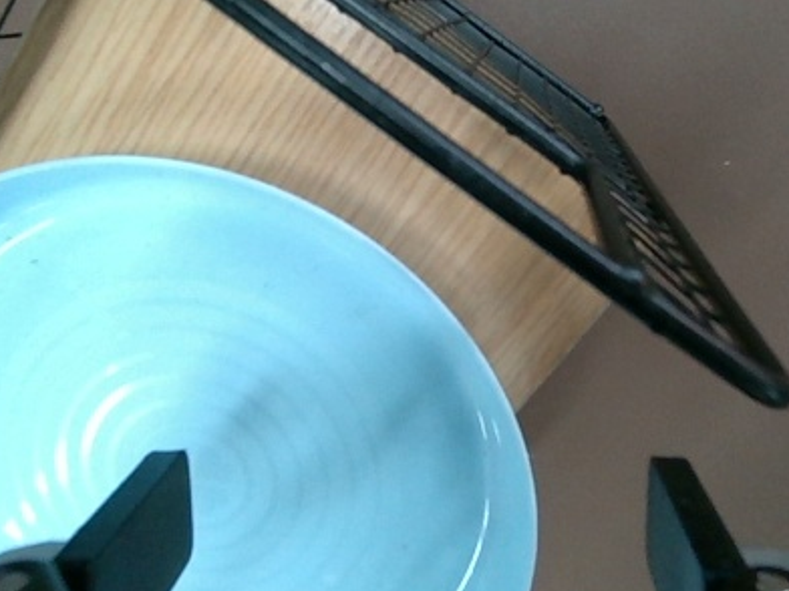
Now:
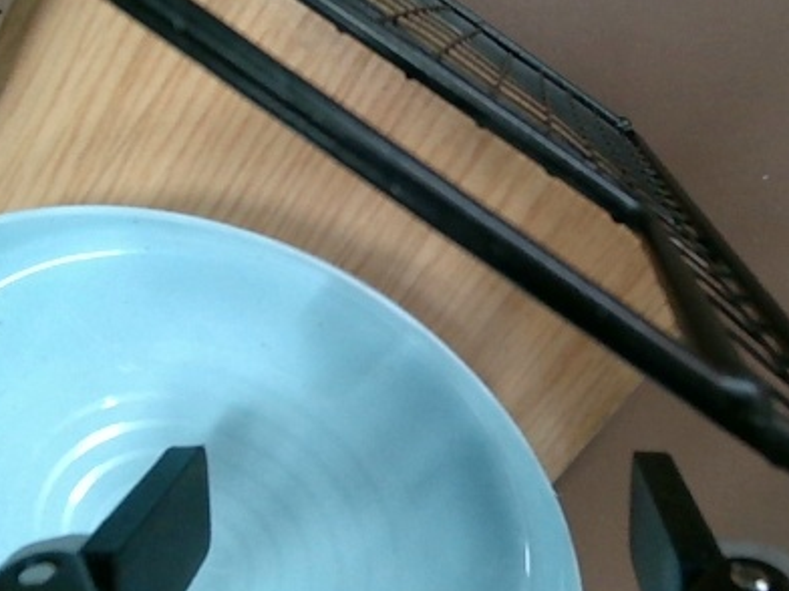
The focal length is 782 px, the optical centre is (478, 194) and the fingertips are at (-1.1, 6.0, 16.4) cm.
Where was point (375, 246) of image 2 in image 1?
[366, 198]
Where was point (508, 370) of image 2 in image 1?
[478, 312]
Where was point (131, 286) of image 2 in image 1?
[153, 231]
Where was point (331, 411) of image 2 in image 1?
[324, 345]
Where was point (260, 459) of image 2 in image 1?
[263, 388]
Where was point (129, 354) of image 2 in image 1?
[149, 291]
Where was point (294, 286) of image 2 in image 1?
[295, 231]
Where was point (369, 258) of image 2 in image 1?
[361, 208]
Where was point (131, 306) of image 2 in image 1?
[152, 248]
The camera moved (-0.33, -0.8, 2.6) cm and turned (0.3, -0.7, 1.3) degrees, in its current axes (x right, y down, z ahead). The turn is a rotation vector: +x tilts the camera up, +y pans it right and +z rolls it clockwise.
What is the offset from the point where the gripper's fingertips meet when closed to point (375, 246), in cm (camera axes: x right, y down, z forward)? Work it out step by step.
In image 1: (366, 198)
Lens distortion: small
With the camera's turn undone = (366, 198) rotated by (-0.3, 0.7, -1.3) degrees = (376, 205)
Parallax in y = 205 - 246 = -41 px
Pixels from centre = 205 - 194 = 11 px
Depth = (focal length * move down - pixels from centre * move ahead) / parallax = (782 * (-0.8) - 11 * 2.6) / (-41) = (-625.6 - 28.6) / (-41) = -654.2 / (-41) = 16.0 cm
Right of the camera = (x - centre x) * depth / focal length = (375 - 478) * 16.0 / 782 = -2.1 cm
Down from the camera = (y - centre y) * depth / focal length = (246 - 194) * 16.0 / 782 = 1.1 cm
From the fingertips = (right, down, depth) - fingertips = (-2.1, 1.1, 16.0) - (-1.1, 6.0, 16.4) = (-1.0, -4.9, -0.4) cm
If I closed now, would that point be between the fingertips? no
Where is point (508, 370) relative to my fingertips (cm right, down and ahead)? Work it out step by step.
In image 1: (478, 312)
Lens distortion: small
With the camera's turn undone = (478, 312) rotated by (-0.3, 0.7, -1.3) degrees = (490, 316)
Parallax in y = 316 - 370 = -54 px
Pixels from centre = 316 - 194 = 122 px
Depth = (focal length * move down - pixels from centre * move ahead) / parallax = (782 * (-0.8) - 122 * 2.6) / (-54) = (-625.6 - 317.2) / (-54) = -942.8 / (-54) = 17.5 cm
Right of the camera = (x - centre x) * depth / focal length = (508 - 478) * 17.5 / 782 = 0.7 cm
Down from the camera = (y - centre y) * depth / focal length = (370 - 194) * 17.5 / 782 = 3.9 cm
From the fingertips = (right, down, depth) - fingertips = (0.7, 3.9, 17.5) - (-1.1, 6.0, 16.4) = (1.8, -2.1, 1.1) cm
If I closed now, would that point be between the fingertips? no
